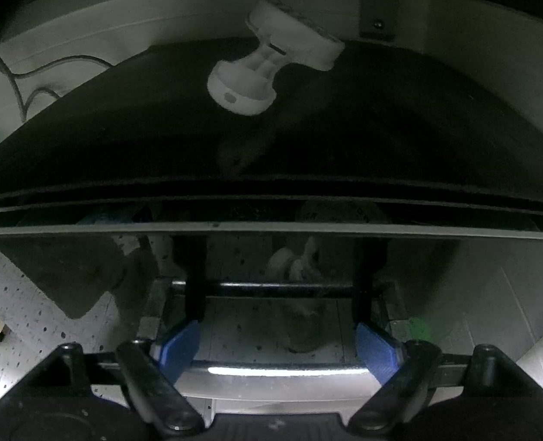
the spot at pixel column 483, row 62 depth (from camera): 29 cm
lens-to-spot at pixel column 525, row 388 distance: 6 cm
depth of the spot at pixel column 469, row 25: 30 cm
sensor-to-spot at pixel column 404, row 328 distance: 10 cm
